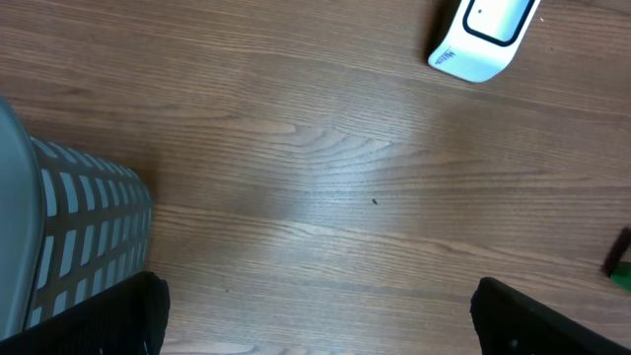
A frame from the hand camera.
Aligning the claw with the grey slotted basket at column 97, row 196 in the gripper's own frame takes 153 millimeters left and 36 millimeters down.
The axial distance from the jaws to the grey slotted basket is 121 millimeters.
